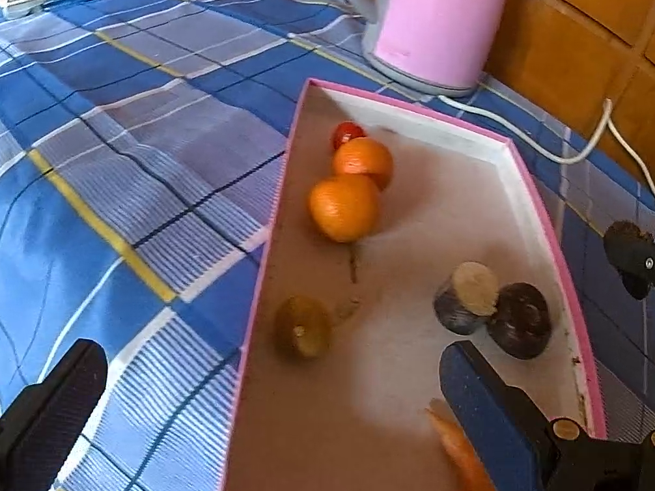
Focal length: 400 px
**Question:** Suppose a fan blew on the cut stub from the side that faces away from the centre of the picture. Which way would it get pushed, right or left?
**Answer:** left

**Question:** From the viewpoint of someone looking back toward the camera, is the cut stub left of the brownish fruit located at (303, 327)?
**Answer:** yes

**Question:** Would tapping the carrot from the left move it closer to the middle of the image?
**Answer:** no

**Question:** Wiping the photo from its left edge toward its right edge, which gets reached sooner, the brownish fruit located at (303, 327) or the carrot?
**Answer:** the brownish fruit

